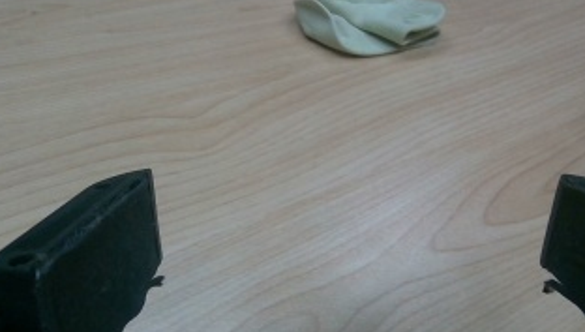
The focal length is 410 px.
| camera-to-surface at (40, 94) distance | 21.4 cm. |
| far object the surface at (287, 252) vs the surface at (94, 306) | The surface at (287, 252). |
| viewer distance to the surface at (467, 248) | 15.1 cm. |
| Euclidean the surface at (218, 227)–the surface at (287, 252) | 2.9 cm. |
